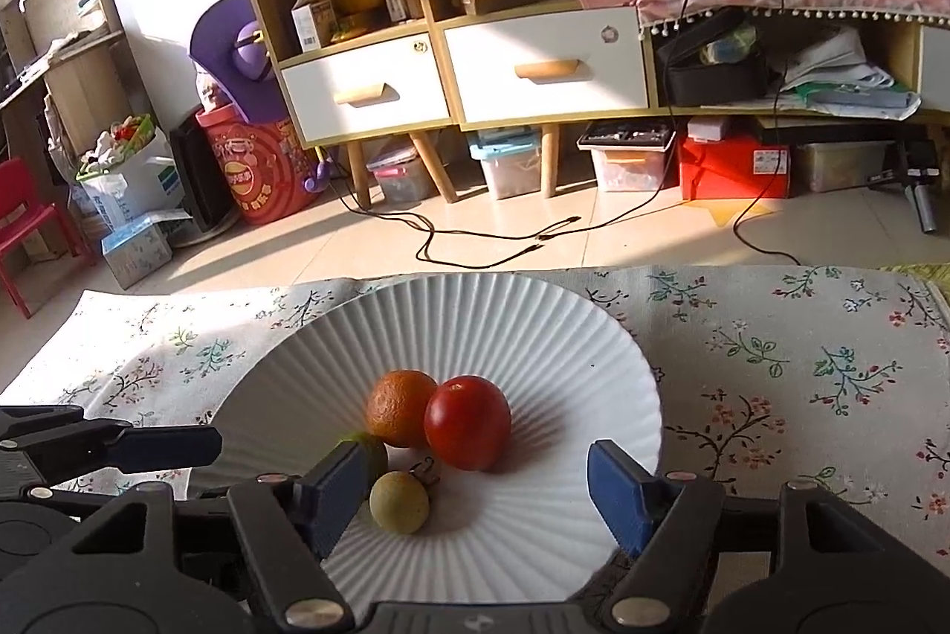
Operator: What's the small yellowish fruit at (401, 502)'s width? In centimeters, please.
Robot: About 2.6 centimeters.
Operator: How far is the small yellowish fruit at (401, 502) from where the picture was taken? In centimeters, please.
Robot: About 21.6 centimeters.
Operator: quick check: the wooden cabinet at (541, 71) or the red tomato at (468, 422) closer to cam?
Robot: The red tomato.
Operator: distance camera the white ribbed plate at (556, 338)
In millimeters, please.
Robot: About 259 millimeters.
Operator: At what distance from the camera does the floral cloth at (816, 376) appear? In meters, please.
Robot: About 0.235 meters.
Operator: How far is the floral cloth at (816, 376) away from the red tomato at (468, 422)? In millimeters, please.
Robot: About 172 millimeters.
